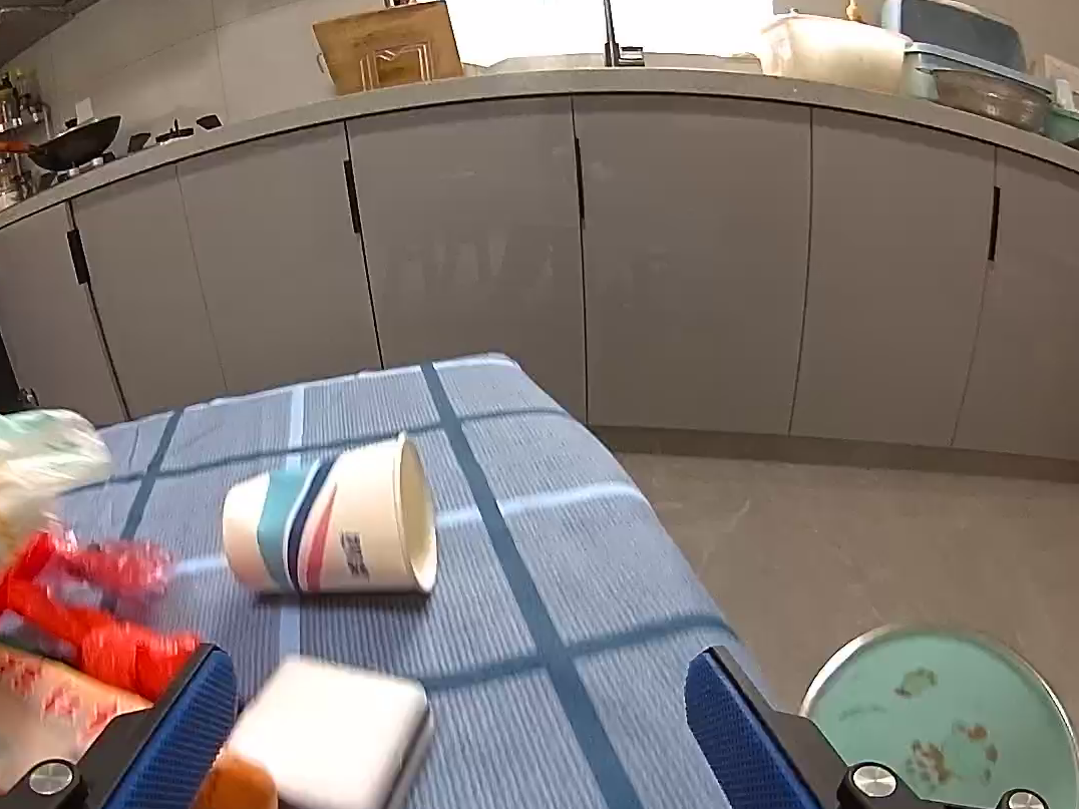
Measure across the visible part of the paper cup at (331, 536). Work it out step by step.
True span ≈ 5.9 cm
Opposite edges: (311, 463), (348, 595)
Span in the image = sqrt((348 - 311)^2 + (595 - 463)^2) = 137 px
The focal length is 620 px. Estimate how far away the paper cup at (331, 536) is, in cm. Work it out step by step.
Depth = focal length * true span / span in the image = 620 * 5.9 / 137 = 26.7 cm
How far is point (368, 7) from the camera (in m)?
1.309
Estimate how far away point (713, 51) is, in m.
1.175
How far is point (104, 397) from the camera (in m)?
1.558
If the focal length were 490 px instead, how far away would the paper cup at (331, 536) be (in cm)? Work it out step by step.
Depth = focal length * true span / span in the image = 490 * 5.9 / 137 = 21.1 cm
